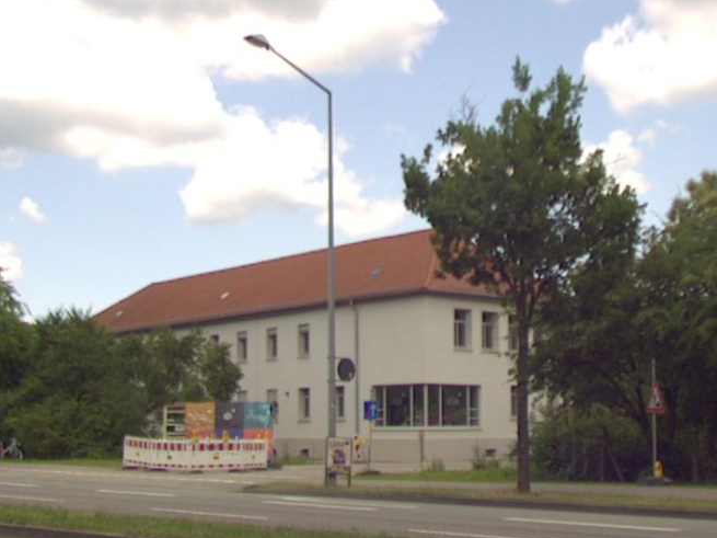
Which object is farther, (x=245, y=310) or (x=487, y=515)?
(x=245, y=310)

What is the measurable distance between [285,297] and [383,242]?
6.69 m

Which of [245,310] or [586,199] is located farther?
[245,310]

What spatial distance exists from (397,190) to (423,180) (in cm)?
67

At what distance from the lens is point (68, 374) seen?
5152 centimetres

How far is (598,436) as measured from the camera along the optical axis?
3373 cm

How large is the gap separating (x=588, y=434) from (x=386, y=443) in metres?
20.9

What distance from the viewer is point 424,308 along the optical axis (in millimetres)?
53787

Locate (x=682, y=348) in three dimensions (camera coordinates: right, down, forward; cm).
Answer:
(820, 195, 2734)

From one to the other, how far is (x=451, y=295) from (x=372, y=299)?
4.22 metres

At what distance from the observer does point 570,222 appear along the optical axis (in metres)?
22.3

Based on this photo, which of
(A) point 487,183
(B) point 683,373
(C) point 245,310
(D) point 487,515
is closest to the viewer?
(D) point 487,515

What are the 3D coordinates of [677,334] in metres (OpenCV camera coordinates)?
(8.26, 1.66, 28.04)

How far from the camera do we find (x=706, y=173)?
32210 millimetres

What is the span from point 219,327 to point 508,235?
46.8 m

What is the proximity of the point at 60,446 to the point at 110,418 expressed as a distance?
2431 millimetres

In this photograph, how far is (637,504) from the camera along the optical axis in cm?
1929

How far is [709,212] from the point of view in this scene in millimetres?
30780

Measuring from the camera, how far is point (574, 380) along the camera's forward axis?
2925 centimetres

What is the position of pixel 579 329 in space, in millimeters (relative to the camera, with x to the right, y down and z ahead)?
(5813, 1559, 28567)

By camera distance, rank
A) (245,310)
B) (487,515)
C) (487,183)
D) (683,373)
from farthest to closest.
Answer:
(245,310) → (683,373) → (487,183) → (487,515)

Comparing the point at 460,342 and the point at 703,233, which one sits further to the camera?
the point at 460,342

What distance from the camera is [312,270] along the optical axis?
2679 inches
